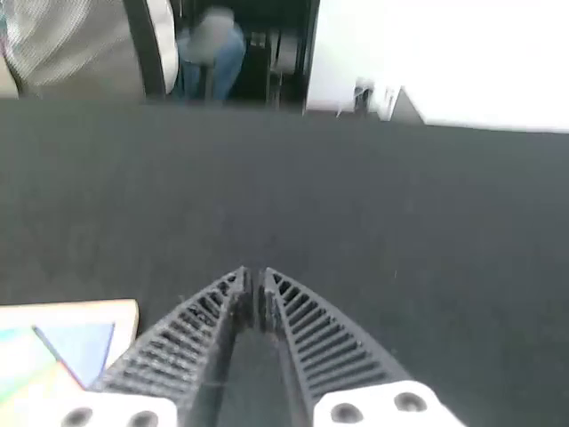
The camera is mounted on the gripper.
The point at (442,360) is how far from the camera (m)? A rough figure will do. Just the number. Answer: 0.2
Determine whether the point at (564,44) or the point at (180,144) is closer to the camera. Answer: point at (180,144)
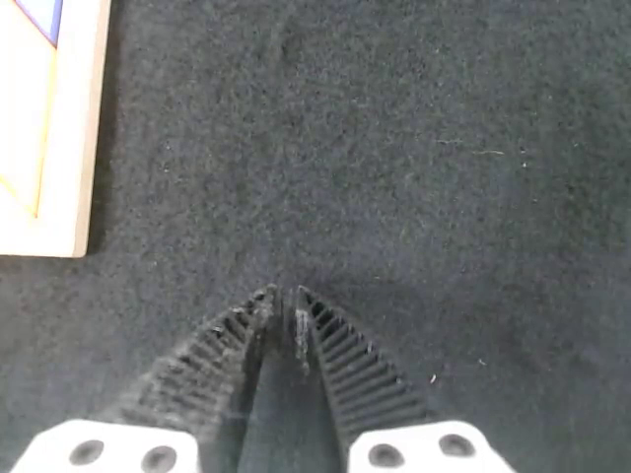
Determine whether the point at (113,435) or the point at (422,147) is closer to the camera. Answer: point at (113,435)
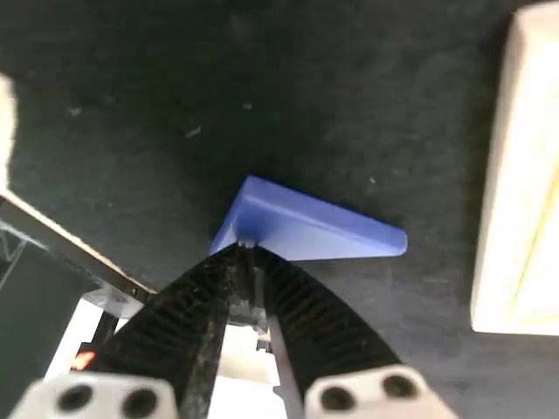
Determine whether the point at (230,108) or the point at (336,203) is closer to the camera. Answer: point at (230,108)
